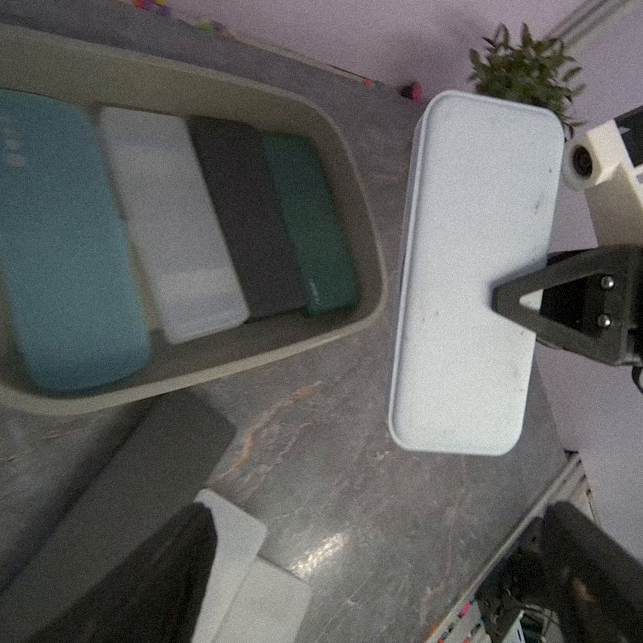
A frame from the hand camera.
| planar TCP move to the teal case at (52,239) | left 23 centimetres; up 2 centimetres |
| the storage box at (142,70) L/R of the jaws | left |
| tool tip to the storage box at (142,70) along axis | 30 centimetres |
